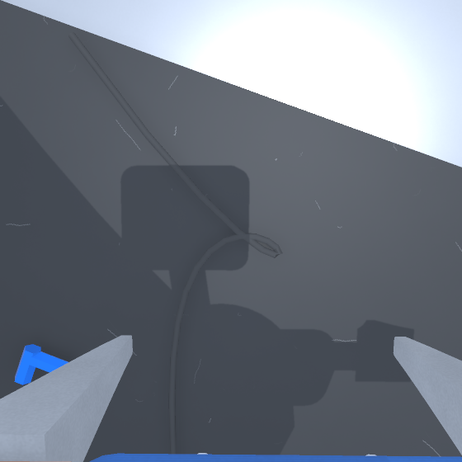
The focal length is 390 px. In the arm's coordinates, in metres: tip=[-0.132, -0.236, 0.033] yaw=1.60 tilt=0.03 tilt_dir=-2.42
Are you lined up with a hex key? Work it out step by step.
Hex key: pixel (35, 360)
Going straight down, the gripper lands at: (259, 318)
Gap right in the picture ≈ -0.106 m
Gap up in the picture ≈ -0.019 m
Picture right, in the arm's axes = (cos(yaw), sin(yaw)) = (cos(1.60), sin(1.60)) = (-0.029, 1.000)
Picture up, in the arm's axes = (-sin(yaw), cos(yaw)) = (-1.000, -0.029)
Move = gap right × picture right + gap up × picture up = -0.106 × (-0.029, 1.000) + (-0.019) × (-1.000, -0.029) = (0.022, -0.105) m
Goal = tip + move = (-0.132, -0.236) + (0.022, -0.105) = (-0.110, -0.341) m
Length of the move = √(0.022² + (-0.105)²) = 0.107 m
Lined up (within 0.02 m)? 0.107 ≥ 0.02, so no
